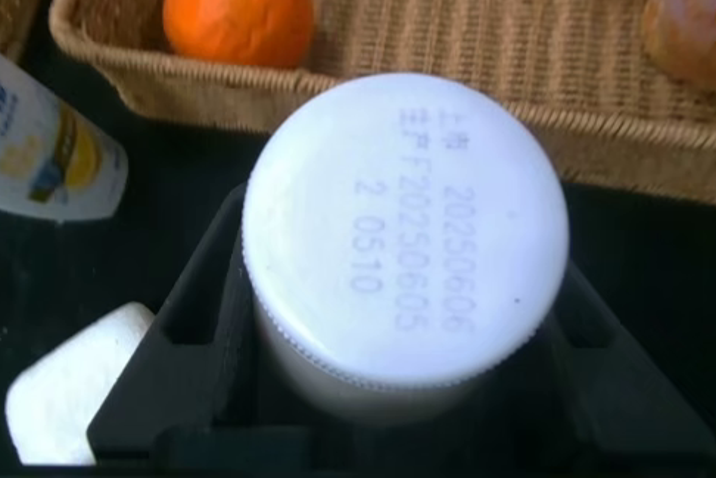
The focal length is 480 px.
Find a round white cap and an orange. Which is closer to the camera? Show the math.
Round white cap: at (407, 239), depth ≈ 7.5 cm
Orange: at (237, 0), depth ≈ 21.9 cm
Compare the depths: 7.5 < 21.9
Closer to the camera: round white cap
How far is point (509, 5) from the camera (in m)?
0.28
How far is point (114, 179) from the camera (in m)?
0.27
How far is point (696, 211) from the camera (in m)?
0.24
